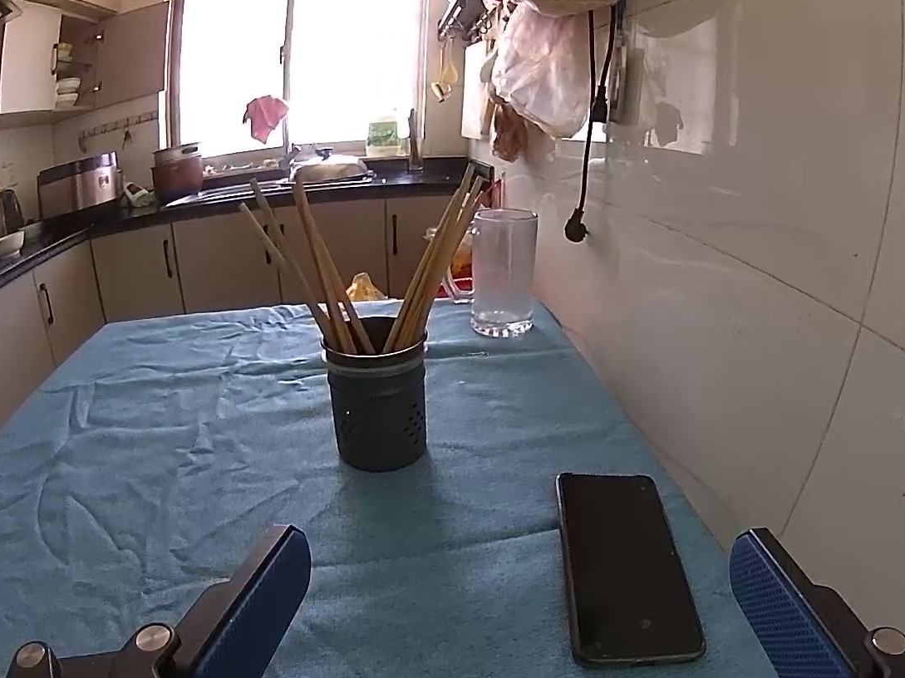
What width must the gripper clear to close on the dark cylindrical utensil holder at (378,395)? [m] Close to 0.071 metres.
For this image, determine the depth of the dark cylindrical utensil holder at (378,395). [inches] Maybe 14.0 inches.
